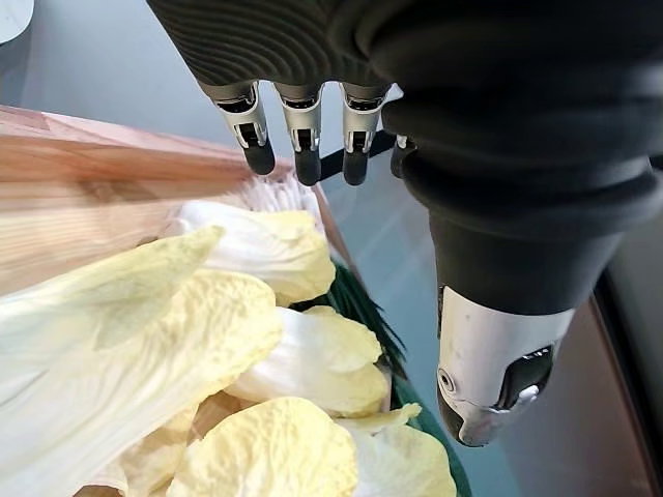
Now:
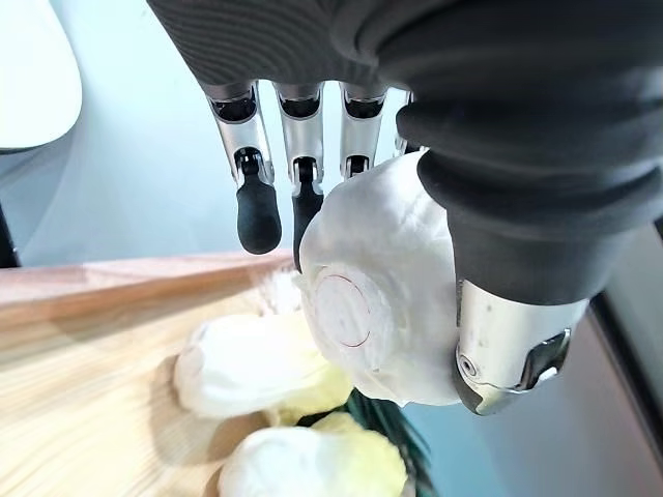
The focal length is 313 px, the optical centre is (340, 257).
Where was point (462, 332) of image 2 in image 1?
on the gripper
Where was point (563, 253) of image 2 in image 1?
on the gripper
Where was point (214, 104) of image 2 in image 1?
on the gripper
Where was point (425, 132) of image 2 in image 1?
on the gripper
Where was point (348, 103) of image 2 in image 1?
on the gripper
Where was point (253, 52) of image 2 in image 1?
on the gripper
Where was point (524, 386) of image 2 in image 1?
on the gripper
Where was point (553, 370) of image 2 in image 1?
on the gripper
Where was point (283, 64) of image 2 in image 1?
on the gripper
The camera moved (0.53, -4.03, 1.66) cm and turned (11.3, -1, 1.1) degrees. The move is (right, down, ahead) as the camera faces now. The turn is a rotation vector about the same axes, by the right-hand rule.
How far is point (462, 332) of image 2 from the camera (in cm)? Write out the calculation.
Same point in image 1: it moves with the camera, so can't triangulate
Estimated depth ≈ 9.3 cm
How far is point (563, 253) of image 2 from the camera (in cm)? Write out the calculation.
Same point in image 1: it moves with the camera, so can't triangulate
Estimated depth ≈ 6.4 cm
